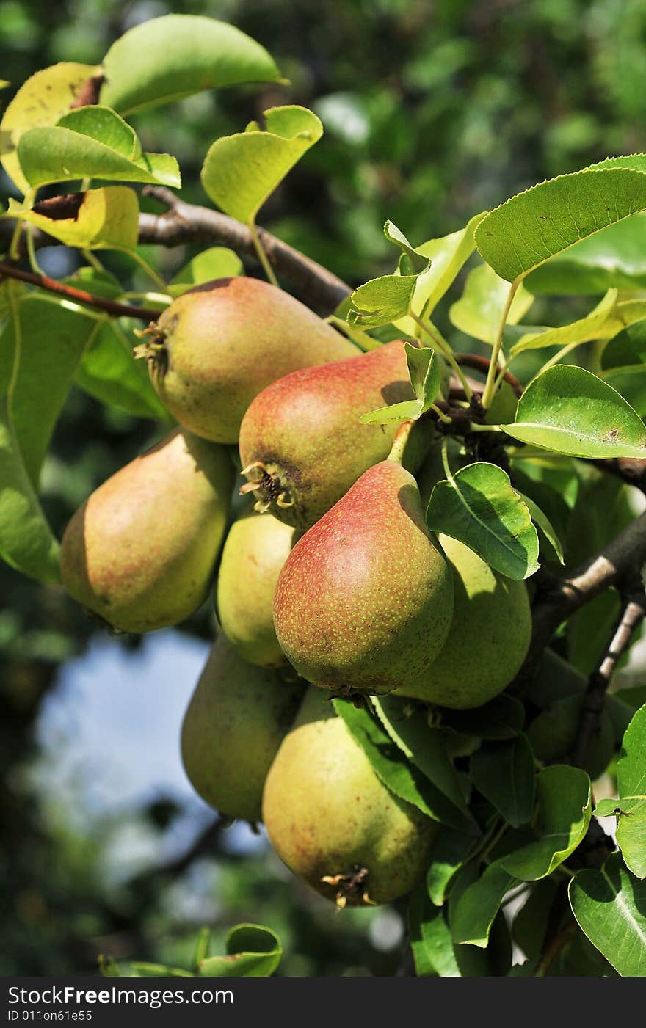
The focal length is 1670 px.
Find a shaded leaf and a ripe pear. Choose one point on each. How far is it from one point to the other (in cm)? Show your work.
Shaded leaf: at (179, 62), depth ~ 70.7 cm
Ripe pear: at (366, 590), depth ~ 54.1 cm
Offset across the image ~ 22.8 cm
Depth offset = 70.7 - 54.1 = 16.6 cm
Total distance = sqrt(offset across the image**2 + depth offset**2) = sqrt(22.8**2 + 16.6**2) = 28.2 cm
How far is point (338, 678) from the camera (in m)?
0.550
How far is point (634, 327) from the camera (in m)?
0.639
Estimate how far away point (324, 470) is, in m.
0.587
